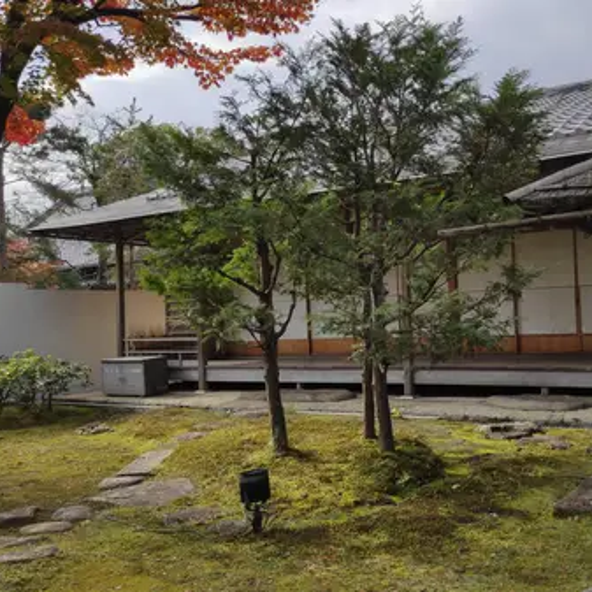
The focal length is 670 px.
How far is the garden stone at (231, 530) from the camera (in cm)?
473.2
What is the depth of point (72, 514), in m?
5.387
